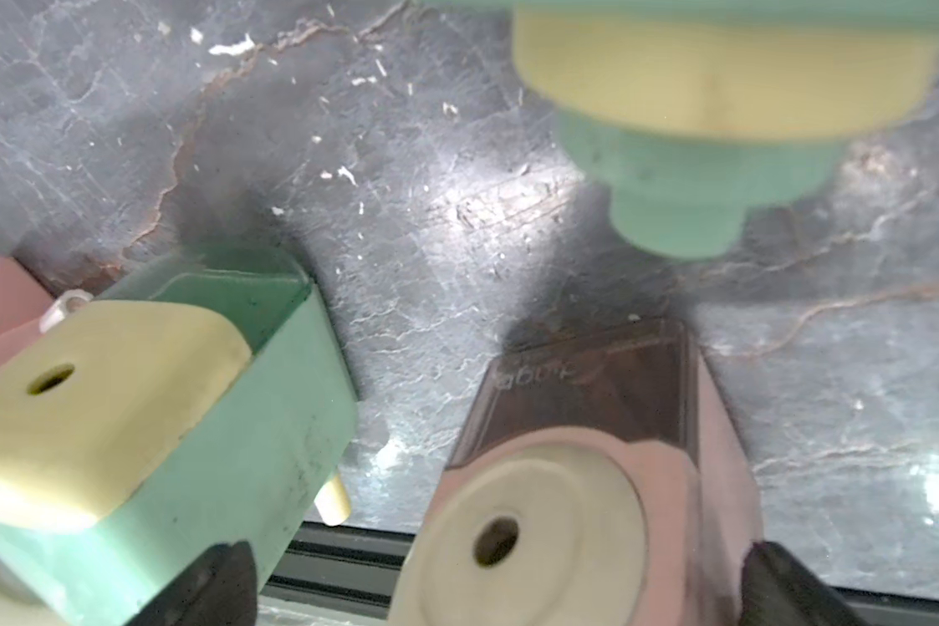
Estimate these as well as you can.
If I'm looking through this camera, how far away is the lone pink sharpener located at 543,577?
0.087 m.
How far do the fingertips need to slide left or right to match up with the lone pink sharpener located at 543,577?
0.007 m to the right.
